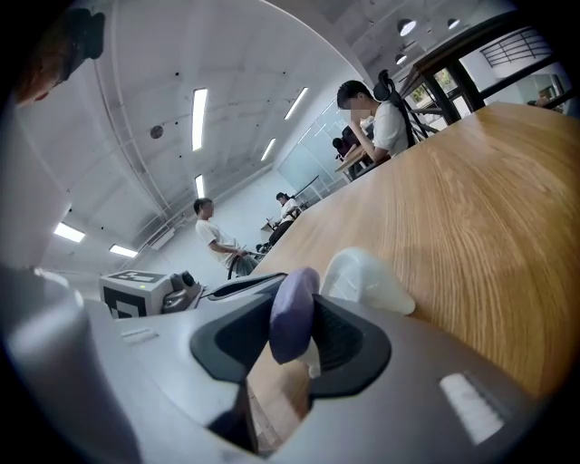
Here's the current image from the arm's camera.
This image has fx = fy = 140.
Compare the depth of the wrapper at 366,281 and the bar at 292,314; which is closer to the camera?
the bar
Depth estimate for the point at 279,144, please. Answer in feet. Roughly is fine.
18 feet
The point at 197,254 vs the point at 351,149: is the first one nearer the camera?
no
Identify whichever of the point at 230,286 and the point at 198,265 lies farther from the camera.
the point at 198,265
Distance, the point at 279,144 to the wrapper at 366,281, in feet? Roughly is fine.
22 feet
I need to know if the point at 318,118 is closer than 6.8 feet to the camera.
no
